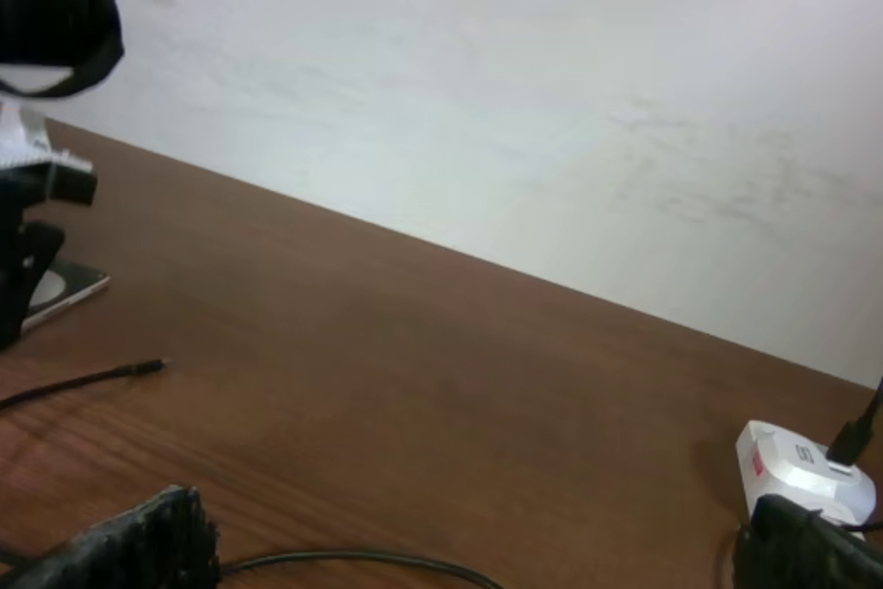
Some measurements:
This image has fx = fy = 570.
The gripper tips — how far from the white adapter at (786, 466) (metres)?
approximately 0.309 m
